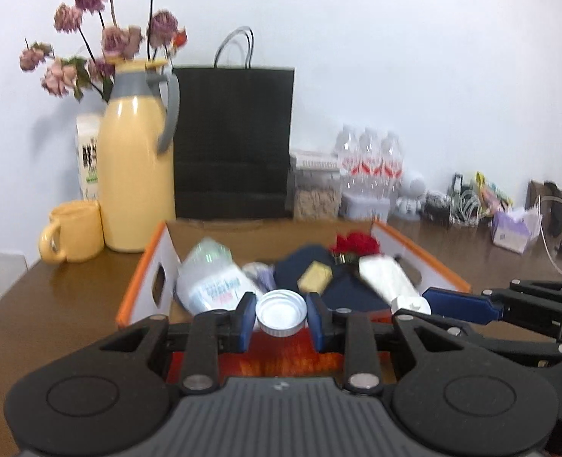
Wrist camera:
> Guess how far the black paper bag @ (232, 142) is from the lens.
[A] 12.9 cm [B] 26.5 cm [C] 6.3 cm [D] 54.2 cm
[D] 54.2 cm
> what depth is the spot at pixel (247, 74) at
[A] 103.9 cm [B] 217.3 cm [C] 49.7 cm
[C] 49.7 cm
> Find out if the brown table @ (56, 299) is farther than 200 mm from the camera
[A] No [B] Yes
[B] Yes
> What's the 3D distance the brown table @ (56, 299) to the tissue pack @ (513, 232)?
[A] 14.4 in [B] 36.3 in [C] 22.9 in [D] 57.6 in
[B] 36.3 in
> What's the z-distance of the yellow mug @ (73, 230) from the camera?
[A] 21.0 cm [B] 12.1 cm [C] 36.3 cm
[C] 36.3 cm
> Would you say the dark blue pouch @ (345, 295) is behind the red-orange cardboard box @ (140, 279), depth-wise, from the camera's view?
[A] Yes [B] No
[A] Yes
